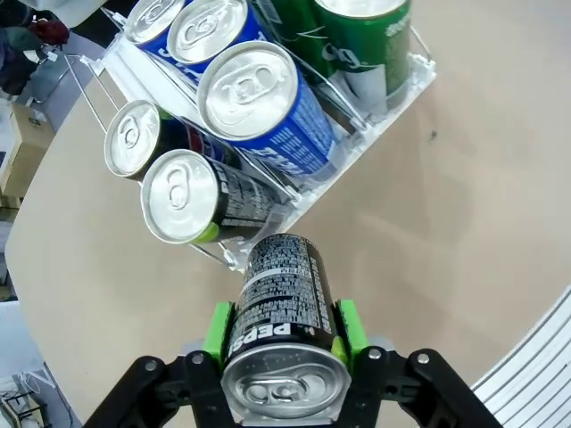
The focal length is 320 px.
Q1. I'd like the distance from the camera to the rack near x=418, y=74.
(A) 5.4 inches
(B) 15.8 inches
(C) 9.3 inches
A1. C

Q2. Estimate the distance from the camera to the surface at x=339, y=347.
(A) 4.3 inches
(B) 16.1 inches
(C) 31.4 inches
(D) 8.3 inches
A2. A

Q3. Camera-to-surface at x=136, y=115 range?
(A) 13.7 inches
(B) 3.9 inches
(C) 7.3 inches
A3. C

